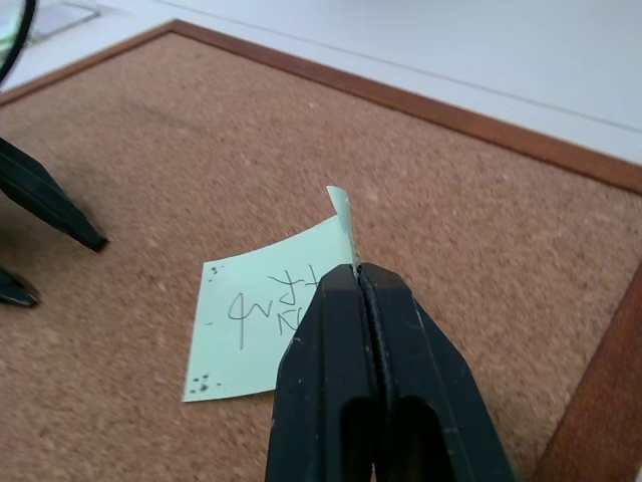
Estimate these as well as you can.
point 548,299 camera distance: 129mm
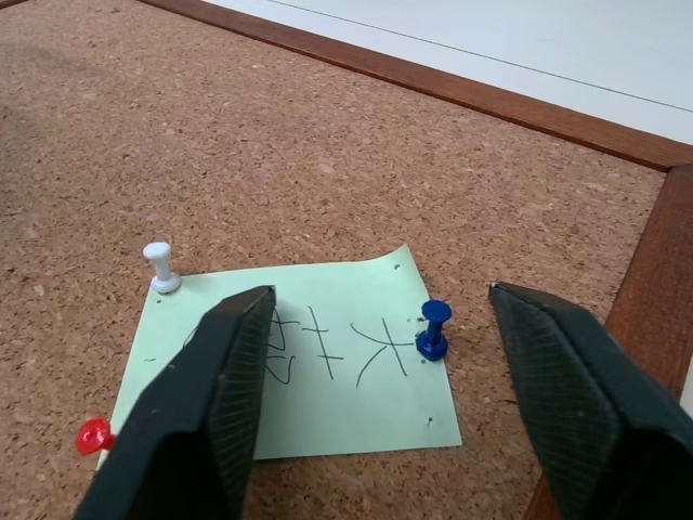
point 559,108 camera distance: 162mm
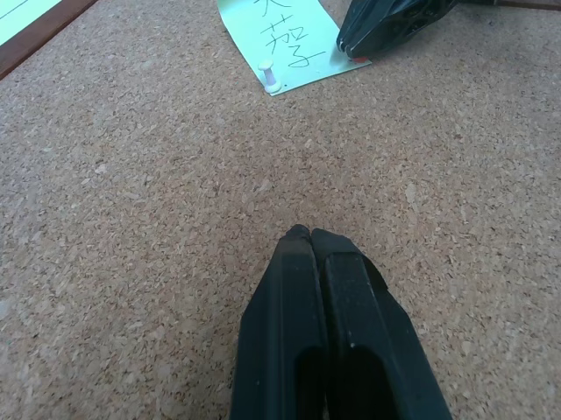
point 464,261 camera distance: 102mm
